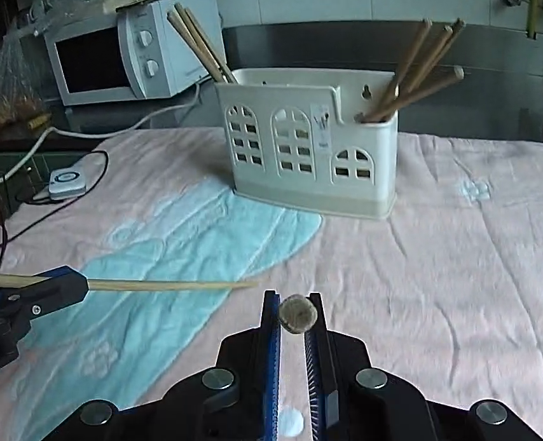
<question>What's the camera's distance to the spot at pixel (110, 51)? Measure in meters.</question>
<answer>around 0.874 meters</answer>
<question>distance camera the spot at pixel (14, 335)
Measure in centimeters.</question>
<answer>around 14.5 centimeters</answer>
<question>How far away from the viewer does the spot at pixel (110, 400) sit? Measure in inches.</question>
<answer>around 10.6 inches</answer>
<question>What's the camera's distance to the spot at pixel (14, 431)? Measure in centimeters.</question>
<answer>around 24.1 centimeters</answer>
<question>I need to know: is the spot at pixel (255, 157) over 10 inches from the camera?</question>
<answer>yes</answer>
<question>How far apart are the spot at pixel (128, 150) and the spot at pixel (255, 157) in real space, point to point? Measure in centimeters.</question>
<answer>around 32.4 centimeters</answer>
